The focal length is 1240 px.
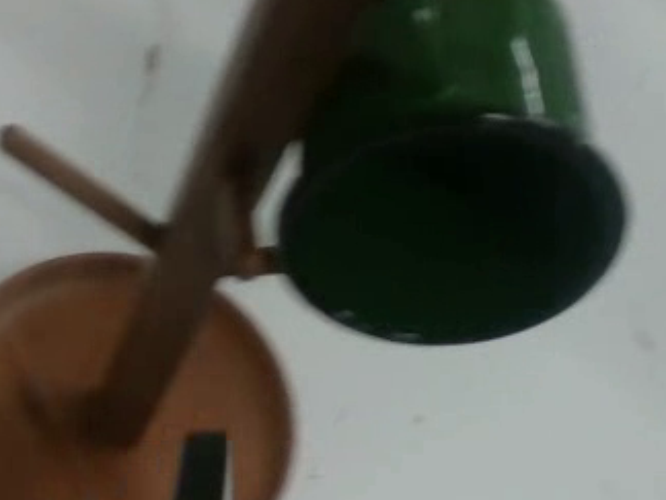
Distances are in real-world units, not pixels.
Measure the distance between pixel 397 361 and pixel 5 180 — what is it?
0.201 meters

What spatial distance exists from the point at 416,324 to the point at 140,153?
0.274 metres

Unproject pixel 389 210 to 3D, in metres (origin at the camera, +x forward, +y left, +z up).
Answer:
(0.371, -0.017, 0.012)

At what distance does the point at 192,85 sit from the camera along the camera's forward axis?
640 millimetres

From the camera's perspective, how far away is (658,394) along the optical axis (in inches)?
24.74

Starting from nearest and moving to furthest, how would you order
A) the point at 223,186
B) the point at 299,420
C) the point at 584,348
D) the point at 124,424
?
1. the point at 223,186
2. the point at 124,424
3. the point at 299,420
4. the point at 584,348

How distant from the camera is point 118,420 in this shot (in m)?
0.483

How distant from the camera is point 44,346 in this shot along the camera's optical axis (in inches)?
20.29

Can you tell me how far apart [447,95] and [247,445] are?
10.14 inches

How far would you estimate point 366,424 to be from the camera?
0.562m

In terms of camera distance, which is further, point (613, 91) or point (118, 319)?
point (613, 91)

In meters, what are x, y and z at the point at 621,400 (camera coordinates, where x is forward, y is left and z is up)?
(0.618, -0.142, -0.074)

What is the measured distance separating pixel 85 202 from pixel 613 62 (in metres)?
0.458

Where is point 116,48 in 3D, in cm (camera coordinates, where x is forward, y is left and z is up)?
(63.5, 11.1, 10.4)

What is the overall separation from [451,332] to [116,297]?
216 mm

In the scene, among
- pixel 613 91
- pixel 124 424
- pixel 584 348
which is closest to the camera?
pixel 124 424

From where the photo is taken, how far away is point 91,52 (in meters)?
0.629

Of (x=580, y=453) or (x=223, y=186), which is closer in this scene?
(x=223, y=186)

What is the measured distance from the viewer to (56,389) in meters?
0.507

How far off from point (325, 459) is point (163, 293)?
169mm

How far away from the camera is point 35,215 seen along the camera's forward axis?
56.5cm

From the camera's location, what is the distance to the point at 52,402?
503 mm

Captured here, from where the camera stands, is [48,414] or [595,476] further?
[595,476]
